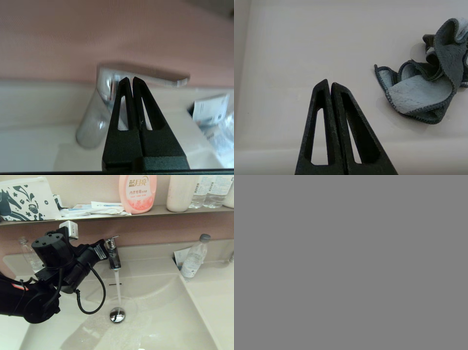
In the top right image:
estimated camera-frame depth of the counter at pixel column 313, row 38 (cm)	34
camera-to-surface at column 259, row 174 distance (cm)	22
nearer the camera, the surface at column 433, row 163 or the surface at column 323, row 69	surface at column 433, row 163
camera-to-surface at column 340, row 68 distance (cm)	32
